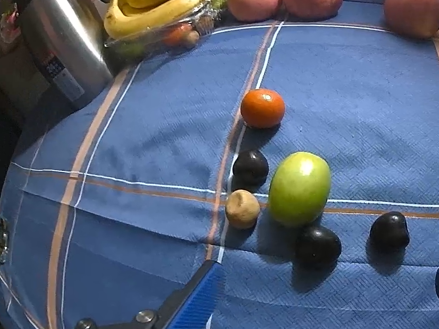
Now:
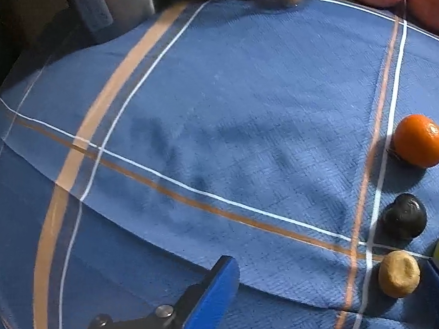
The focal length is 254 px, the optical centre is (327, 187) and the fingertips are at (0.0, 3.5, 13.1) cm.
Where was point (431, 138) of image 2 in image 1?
[265, 104]
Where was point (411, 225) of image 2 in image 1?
[252, 172]
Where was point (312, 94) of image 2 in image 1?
[197, 103]
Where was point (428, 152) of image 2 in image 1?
[264, 115]
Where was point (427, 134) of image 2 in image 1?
[261, 102]
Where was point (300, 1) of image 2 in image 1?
[197, 40]
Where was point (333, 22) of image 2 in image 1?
[219, 47]
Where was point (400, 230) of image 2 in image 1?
[245, 177]
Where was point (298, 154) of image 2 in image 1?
[184, 145]
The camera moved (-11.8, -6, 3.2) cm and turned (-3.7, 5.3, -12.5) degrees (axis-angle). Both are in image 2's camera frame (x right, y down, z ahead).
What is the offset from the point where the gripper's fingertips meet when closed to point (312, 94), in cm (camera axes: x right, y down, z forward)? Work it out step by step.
Same point in image 1: (197, 103)
Lens distortion: too large to triangulate
Depth ≈ 17.2 cm
Right of the camera ≈ -1.1 cm
Down from the camera ≈ -6.6 cm
Offset = (right, down, depth) - fingertips = (-1.1, -6.6, 17.2) - (0.0, 3.5, 13.1) = (-1.1, -10.1, 4.1) cm
If I closed now, would that point be between the fingertips? no
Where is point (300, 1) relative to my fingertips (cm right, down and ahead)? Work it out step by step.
Same point in image 1: (197, 40)
Lens distortion: too large to triangulate
Depth ≈ 19.9 cm
Right of the camera ≈ -2.7 cm
Down from the camera ≈ -18.2 cm
Offset = (right, down, depth) - fingertips = (-2.7, -18.2, 19.9) - (0.0, 3.5, 13.1) = (-2.7, -21.7, 6.8) cm
If I closed now, would that point be between the fingertips? no
